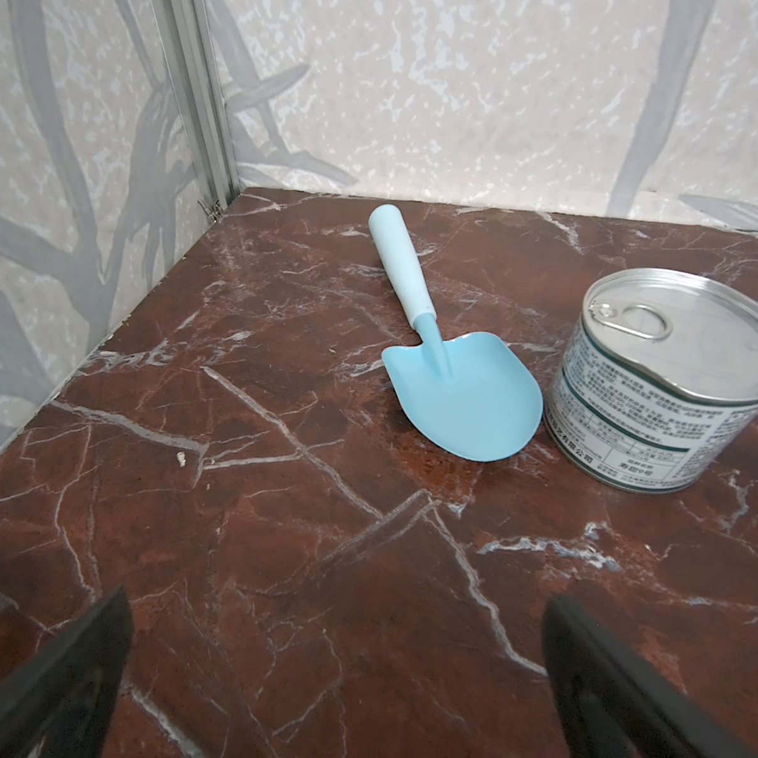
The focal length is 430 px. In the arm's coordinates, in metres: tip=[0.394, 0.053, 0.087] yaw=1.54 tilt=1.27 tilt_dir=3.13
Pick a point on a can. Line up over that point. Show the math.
Can: pixel (675, 387)
Where the gripper would land: (345, 706)
Gap right in the picture ~ 0.125 m
Gap up in the picture ~ 0.074 m
Picture right, in the arm's axes = (cos(yaw), sin(yaw)) = (cos(1.54), sin(1.54)) = (0.031, 1.000)
Picture up, in the arm's axes = (-sin(yaw), cos(yaw)) = (-1.000, 0.031)
Move = gap right * picture right + gap up * picture up = 0.125 * (0.031, 1.000) + 0.074 * (-1.000, 0.031) = (-0.070, 0.127) m
New position = tip + move = (0.394, 0.053) + (-0.070, 0.127) = (0.324, 0.180) m
Distance to move = sqrt((-0.070)**2 + 0.127**2) = 0.145 m
Already lined up (within 0.02 m)? 0.145 >= 0.02, so no
